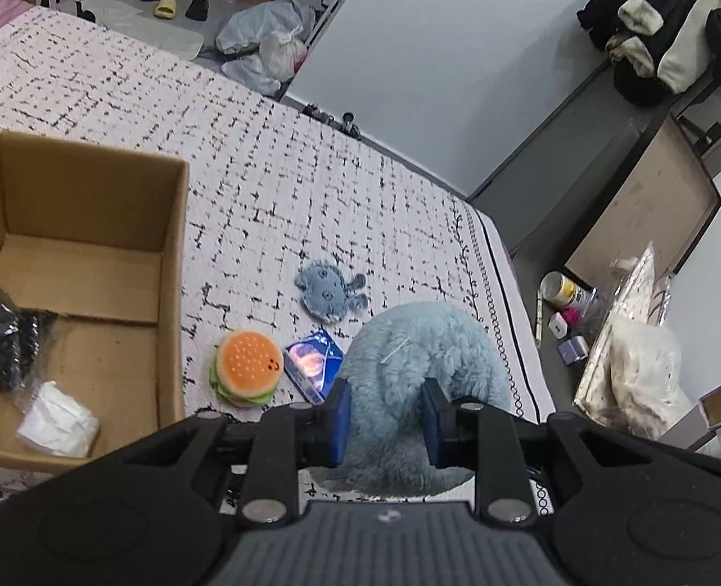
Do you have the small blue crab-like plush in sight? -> yes
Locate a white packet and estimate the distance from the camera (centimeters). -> x=58, y=419, 17.3 cm
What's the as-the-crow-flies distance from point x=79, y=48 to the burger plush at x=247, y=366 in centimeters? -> approx. 53.2 cm
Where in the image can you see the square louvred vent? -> square louvred vent not visible
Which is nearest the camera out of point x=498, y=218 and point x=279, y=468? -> point x=279, y=468
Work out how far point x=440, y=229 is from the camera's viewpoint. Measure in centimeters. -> approx. 62.4 cm
